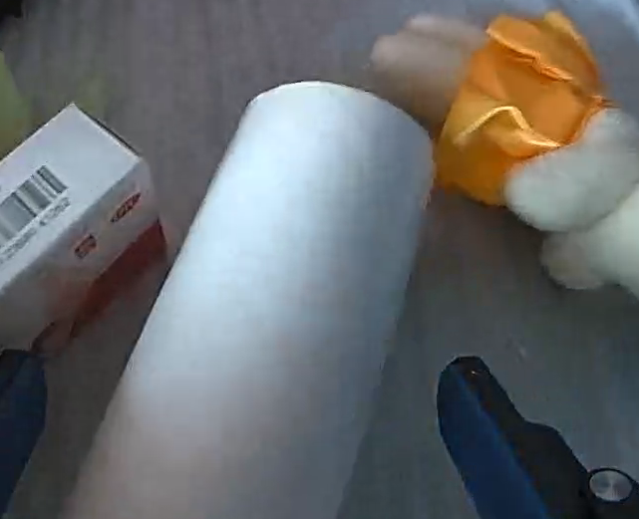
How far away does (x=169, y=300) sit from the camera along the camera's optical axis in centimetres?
10.5

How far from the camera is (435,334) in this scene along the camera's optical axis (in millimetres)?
147

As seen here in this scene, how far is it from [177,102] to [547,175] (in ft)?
0.326

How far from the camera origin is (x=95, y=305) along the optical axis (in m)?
0.132

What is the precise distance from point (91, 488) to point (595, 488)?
0.077 meters

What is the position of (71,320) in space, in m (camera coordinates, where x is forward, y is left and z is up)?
(0.127, 0.054, -0.014)

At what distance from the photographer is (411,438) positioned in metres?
0.136

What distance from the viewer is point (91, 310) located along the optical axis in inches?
5.18

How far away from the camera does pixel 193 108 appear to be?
0.163m

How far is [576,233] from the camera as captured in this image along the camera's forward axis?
138mm

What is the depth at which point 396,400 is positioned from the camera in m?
0.139

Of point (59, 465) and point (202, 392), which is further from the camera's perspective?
point (59, 465)

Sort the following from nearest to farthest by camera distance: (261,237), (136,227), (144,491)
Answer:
(144,491) → (261,237) → (136,227)

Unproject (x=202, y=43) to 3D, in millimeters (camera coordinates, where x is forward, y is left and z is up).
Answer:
(172, 34, 64)

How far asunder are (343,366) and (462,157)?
0.197 feet

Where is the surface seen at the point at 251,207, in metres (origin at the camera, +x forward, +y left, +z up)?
(0.109, 0.012, 0.009)

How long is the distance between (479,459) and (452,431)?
0.040 ft

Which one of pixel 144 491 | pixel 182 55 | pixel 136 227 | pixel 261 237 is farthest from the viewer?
pixel 182 55

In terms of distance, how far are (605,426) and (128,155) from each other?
0.131 metres

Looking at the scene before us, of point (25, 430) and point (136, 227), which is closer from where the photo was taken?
point (25, 430)

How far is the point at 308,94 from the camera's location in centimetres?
11.9

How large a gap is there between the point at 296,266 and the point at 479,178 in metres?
0.056

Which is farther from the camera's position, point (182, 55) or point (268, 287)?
point (182, 55)
